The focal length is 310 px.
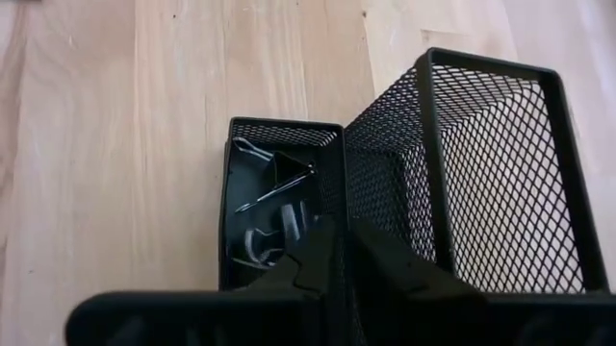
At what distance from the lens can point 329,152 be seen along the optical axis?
16.5 cm

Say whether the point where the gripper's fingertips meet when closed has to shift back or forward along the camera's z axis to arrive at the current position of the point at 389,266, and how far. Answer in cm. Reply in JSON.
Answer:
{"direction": "back", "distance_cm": 4.2}

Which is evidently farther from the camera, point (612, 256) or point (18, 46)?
point (612, 256)

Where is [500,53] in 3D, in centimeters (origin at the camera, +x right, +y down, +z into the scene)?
(15.8, -9.9, 25.2)

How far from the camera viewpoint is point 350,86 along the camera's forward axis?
0.20 m

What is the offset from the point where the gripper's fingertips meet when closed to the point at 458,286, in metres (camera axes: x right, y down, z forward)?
(0.018, 0.003, -0.050)

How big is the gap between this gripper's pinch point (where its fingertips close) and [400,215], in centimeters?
8.4

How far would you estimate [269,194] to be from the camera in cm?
16.6

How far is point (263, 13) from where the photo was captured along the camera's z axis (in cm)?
19.2

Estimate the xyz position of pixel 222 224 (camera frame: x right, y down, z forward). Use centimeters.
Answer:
(-4.1, 2.4, 14.8)

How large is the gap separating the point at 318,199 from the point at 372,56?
110 mm

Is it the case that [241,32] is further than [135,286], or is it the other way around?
[241,32]

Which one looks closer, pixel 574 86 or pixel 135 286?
pixel 135 286

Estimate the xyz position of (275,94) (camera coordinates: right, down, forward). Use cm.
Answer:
(-2.0, -4.7, 18.3)

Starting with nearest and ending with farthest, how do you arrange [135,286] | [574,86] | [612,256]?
[135,286] → [612,256] → [574,86]

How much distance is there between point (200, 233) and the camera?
15.4 centimetres

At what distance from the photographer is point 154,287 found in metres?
0.14

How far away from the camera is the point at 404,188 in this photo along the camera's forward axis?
18.6 centimetres

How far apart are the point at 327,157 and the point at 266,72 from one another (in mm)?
65

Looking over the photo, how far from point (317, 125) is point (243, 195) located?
0.05 m

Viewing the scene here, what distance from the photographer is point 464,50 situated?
0.786 feet

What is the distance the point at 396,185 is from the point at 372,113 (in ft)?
0.18

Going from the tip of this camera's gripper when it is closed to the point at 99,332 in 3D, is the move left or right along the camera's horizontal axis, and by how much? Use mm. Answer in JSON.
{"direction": "left", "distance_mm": 34}

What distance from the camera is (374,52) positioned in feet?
0.70

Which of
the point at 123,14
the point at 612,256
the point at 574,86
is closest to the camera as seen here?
the point at 123,14

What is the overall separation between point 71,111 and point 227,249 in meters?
0.10

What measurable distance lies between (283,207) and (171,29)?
117mm
